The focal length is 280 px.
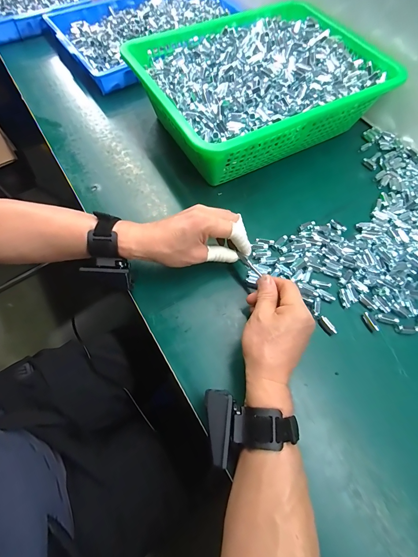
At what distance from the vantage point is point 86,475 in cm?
44.1

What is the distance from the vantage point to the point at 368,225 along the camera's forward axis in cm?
44.3

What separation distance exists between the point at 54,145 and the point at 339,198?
1.691ft

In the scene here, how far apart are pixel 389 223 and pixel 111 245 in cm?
42.1

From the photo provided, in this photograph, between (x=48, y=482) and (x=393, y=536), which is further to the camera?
(x=48, y=482)

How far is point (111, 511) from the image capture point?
16.55 inches

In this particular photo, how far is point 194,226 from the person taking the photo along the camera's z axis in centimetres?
33.4

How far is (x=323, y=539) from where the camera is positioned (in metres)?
0.30

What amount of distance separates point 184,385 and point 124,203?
1.003 feet

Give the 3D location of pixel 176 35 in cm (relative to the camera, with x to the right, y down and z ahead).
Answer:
(-5.7, -43.0, 49.1)

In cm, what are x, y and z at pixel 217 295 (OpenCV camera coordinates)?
(1.2, 2.4, 40.2)

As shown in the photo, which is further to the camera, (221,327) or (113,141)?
(113,141)

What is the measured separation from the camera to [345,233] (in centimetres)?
44.5

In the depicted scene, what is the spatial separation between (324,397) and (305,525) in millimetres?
135

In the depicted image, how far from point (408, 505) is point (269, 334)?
23.6 centimetres

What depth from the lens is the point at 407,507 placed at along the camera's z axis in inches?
11.93

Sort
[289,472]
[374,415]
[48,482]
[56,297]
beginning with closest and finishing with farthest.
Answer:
1. [289,472]
2. [374,415]
3. [48,482]
4. [56,297]

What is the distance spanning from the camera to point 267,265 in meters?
0.41

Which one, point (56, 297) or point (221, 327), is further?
point (56, 297)

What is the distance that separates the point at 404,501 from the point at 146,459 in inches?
14.22

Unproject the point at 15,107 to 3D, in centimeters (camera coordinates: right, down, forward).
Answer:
(-100.5, -89.0, 144.4)

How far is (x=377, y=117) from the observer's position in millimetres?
542

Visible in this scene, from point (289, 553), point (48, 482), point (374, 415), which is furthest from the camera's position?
point (48, 482)
